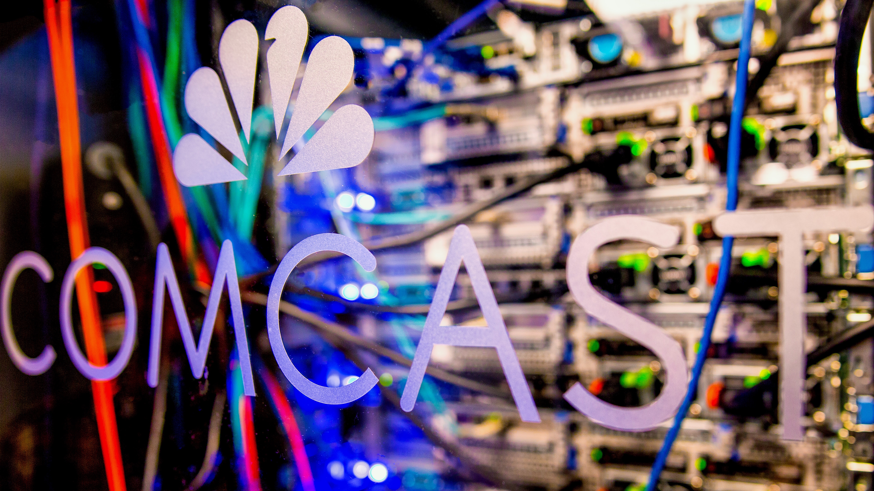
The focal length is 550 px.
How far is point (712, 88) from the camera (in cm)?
42.6
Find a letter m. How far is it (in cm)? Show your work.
Location: (209, 319)
Endpoints: (165, 244), (246, 394)
Size in the image = sqrt((246 - 165)^2 + (394 - 244)^2) = 170 px
Actual size ≈ 13.8 cm
Distance = focal length * actual size / size in the image = 550 * 13.8 / 170 = 44.6 cm
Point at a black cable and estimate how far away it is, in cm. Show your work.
Location: (467, 210)
Endpoints: (299, 265), (606, 157)
Size in the image = sqrt((606 - 299)^2 + (265 - 157)^2) = 325 px
Actual size ≈ 25.5 cm
Distance = focal length * actual size / size in the image = 550 * 25.5 / 325 = 43.2 cm
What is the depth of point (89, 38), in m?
0.52
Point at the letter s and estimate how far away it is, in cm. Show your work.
Location: (626, 325)
Endpoints: (610, 218), (640, 430)
Size in the image = sqrt((640 - 610)^2 + (430 - 218)^2) = 214 px
Actual size ≈ 13.5 cm
Distance = focal length * actual size / size in the image = 550 * 13.5 / 214 = 34.7 cm
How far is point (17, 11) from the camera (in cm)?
55.0
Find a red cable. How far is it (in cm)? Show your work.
Location: (168, 172)
Endpoints: (138, 48), (201, 284)
Size in the image = sqrt((201 - 138)^2 + (284 - 48)^2) = 244 px
Actual size ≈ 21.4 cm
Distance = focal length * actual size / size in the image = 550 * 21.4 / 244 = 48.2 cm
